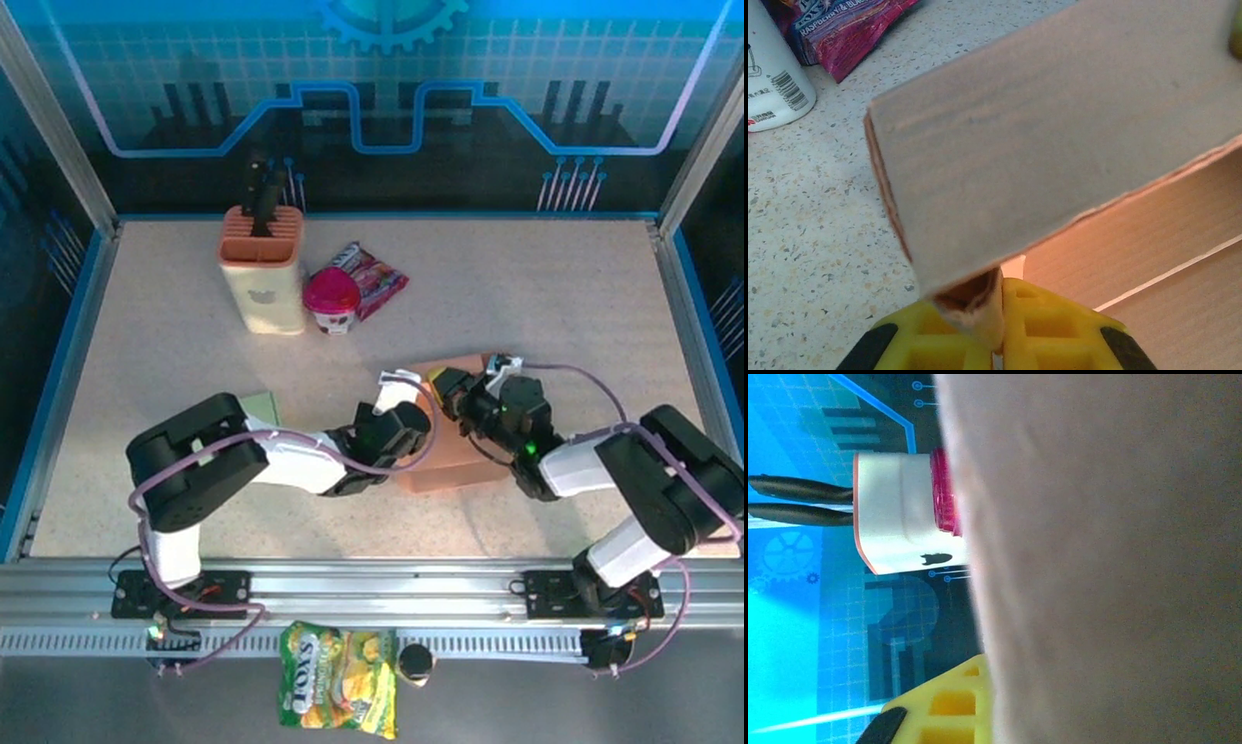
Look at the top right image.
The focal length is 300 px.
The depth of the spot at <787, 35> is 8.6 inches.
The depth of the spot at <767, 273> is 5.7 inches.
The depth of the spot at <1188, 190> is 5.9 inches.
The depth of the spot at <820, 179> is 6.8 inches.
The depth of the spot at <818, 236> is 6.0 inches.
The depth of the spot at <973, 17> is 9.9 inches.
